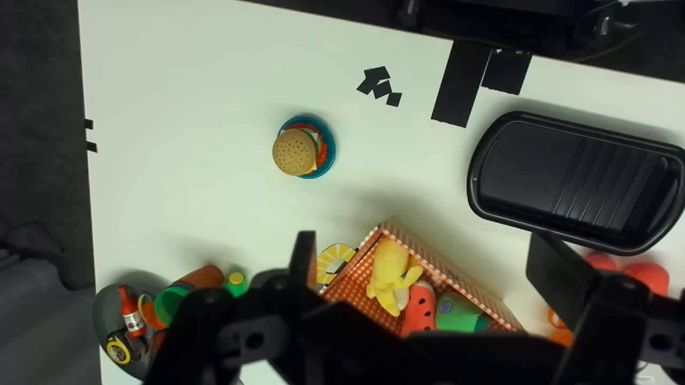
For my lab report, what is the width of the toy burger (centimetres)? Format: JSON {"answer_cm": 9.3}
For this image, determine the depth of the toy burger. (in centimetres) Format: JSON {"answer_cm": 57.0}
